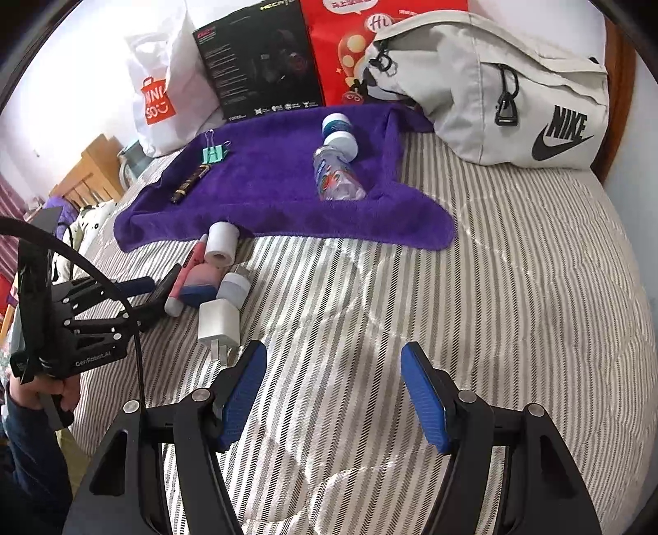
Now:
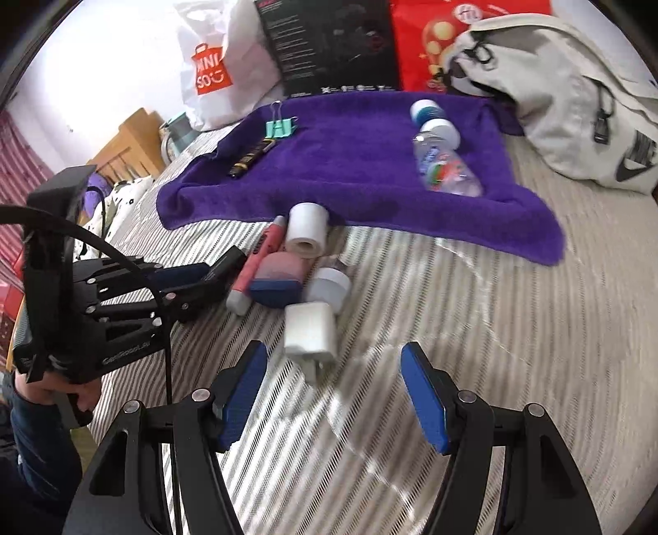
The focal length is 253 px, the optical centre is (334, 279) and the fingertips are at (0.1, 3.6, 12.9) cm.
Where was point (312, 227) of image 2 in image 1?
[223, 241]
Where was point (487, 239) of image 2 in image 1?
[368, 234]
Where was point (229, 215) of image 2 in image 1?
[170, 237]
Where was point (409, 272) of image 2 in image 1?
[299, 270]
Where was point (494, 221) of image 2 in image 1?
[370, 217]
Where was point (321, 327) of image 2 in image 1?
[221, 318]
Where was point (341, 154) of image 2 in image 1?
[261, 174]
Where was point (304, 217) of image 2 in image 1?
[217, 234]
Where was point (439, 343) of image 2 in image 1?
[318, 328]
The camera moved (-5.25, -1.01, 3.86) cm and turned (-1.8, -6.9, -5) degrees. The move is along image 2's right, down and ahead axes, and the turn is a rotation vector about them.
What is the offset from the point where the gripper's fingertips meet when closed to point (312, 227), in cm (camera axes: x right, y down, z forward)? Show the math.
In image 1: (223, 241)
Lens distortion: too large to triangulate
Depth ~ 17.1 cm
Right of the camera = (x - centre x) * depth / focal length = (312 - 334) * 17.1 / 253 = -1.5 cm
Down from the camera = (y - centre y) * depth / focal length = (227 - 279) * 17.1 / 253 = -3.5 cm
From the fingertips = (right, down, depth) - fingertips = (-1.5, -3.5, 17.1) - (0.1, 3.6, 12.9) = (-1.6, -7.1, 4.2) cm
Between the fingers? no
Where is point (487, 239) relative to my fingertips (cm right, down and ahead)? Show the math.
In image 1: (368, 234)
Lens distortion: too large to triangulate
Depth ~ 14.9 cm
Right of the camera ~ 10.4 cm
Down from the camera ~ -2.7 cm
From the fingertips = (right, down, depth) - fingertips = (10.4, -2.7, 14.9) - (0.1, 3.6, 12.9) = (10.3, -6.3, 2.0) cm
Between the fingers? no
